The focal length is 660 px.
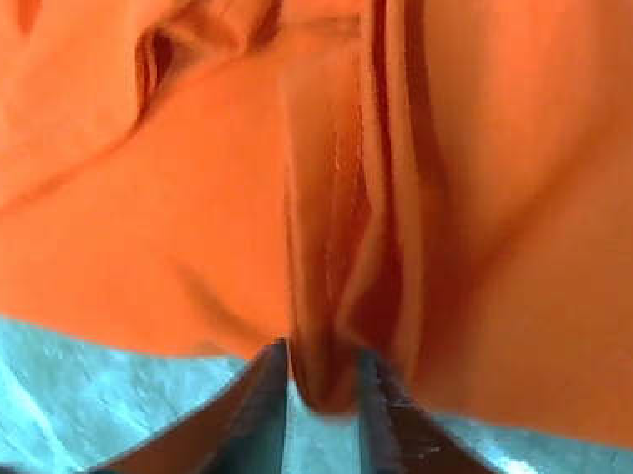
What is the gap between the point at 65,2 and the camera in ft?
0.644

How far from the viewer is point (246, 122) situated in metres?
0.188

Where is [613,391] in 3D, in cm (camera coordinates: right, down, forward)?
(7.2, 3.7, 15.2)

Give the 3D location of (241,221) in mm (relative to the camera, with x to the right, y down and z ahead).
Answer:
(-22, -4, 192)

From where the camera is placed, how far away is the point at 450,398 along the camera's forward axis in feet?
0.539

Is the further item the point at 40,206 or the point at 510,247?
the point at 40,206

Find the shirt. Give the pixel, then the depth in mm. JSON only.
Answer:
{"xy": [568, 129], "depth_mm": 147}

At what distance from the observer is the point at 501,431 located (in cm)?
17.4

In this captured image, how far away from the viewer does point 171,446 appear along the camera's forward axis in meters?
0.091

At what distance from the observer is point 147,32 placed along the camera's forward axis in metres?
0.168

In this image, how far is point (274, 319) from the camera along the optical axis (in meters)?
0.191

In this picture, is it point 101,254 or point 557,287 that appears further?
point 101,254

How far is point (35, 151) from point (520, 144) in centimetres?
14.2

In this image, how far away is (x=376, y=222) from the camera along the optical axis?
0.507 ft

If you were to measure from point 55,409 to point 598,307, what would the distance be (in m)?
0.190

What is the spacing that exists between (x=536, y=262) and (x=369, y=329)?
1.71 inches

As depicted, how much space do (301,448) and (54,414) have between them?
0.099m

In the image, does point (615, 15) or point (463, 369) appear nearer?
point (615, 15)
